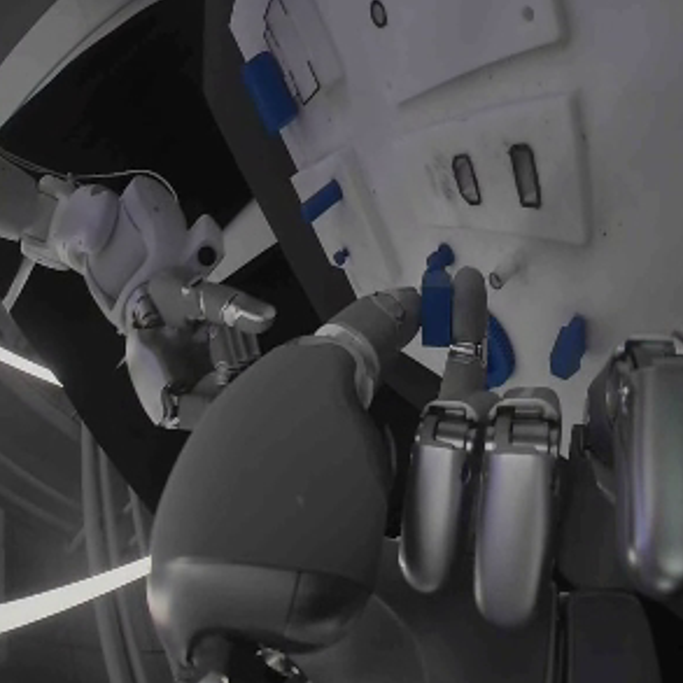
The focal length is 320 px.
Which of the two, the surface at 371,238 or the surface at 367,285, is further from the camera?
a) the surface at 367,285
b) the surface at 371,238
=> a) the surface at 367,285
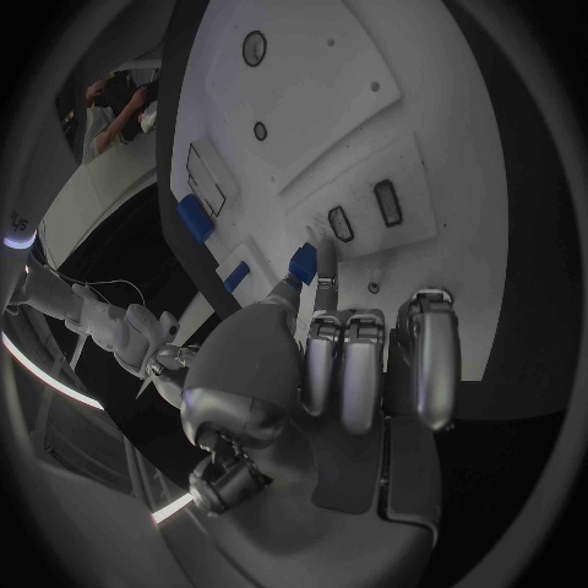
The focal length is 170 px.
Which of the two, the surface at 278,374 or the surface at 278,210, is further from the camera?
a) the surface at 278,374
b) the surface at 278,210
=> b) the surface at 278,210
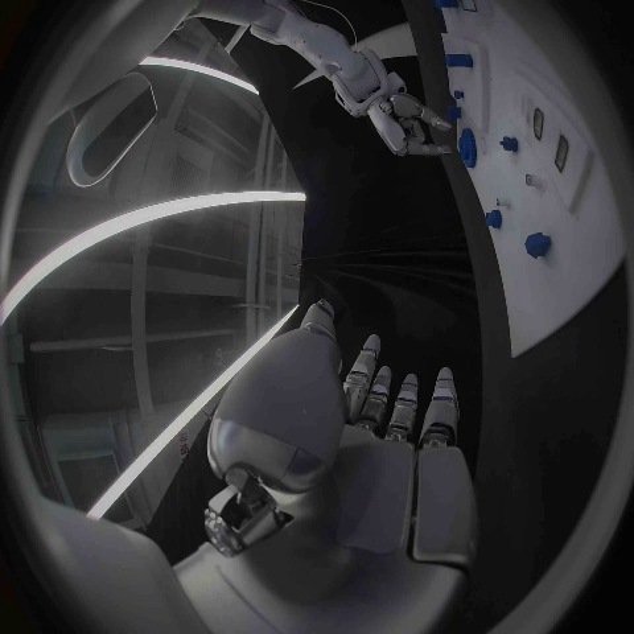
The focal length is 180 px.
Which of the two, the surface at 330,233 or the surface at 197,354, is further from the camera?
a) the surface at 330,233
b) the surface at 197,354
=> b) the surface at 197,354
